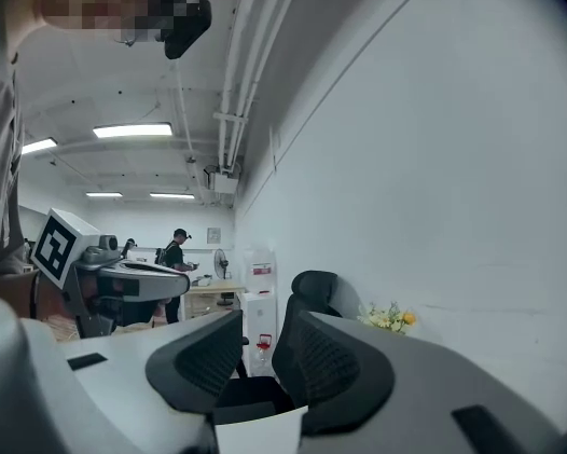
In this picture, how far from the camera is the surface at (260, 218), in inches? Approximately 84 inches.
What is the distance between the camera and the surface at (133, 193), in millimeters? Its depth is about 3929 millimeters.
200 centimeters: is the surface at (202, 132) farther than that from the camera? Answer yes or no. Yes
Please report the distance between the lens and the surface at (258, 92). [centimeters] Maybe 196 centimeters.
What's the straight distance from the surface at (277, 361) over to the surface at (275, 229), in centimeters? Around 111 centimeters, point to point.
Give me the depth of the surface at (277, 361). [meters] Estimated at 0.77 meters.
